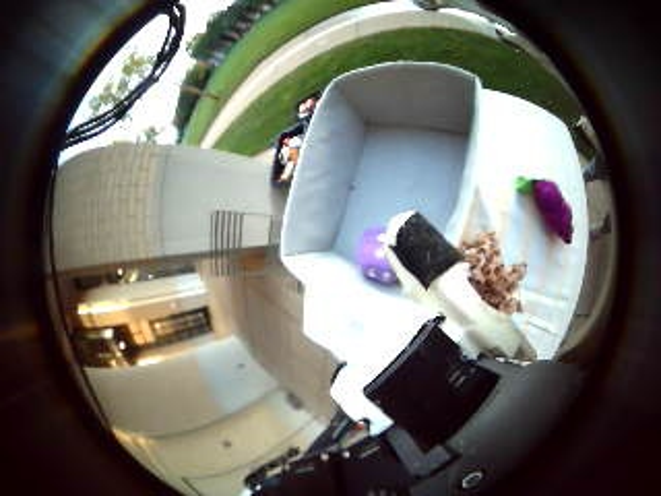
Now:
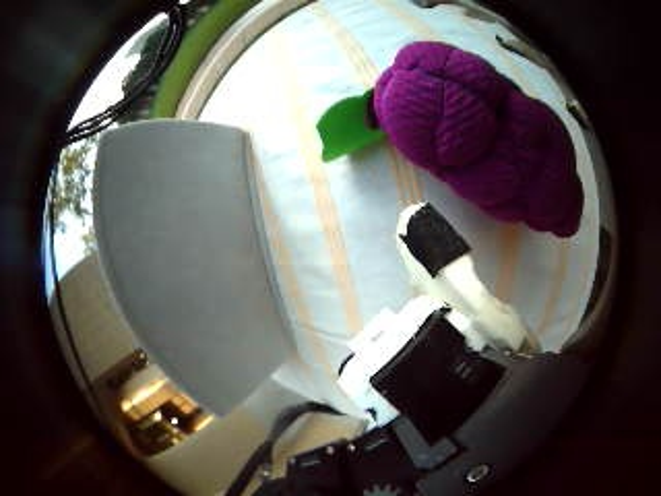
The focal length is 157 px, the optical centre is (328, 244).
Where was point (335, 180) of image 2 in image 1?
[511, 193]
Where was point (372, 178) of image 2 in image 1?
[522, 201]
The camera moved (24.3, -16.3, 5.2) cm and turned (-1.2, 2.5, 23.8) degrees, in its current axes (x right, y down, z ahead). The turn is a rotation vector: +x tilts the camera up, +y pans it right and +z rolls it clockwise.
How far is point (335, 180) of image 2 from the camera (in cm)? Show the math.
In image 1: (511, 193)
Lens distortion: too large to triangulate
Estimated depth ≈ 11.3 cm
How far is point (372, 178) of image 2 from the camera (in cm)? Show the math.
In image 1: (522, 201)
Lens distortion: too large to triangulate
Estimated depth ≈ 9.9 cm
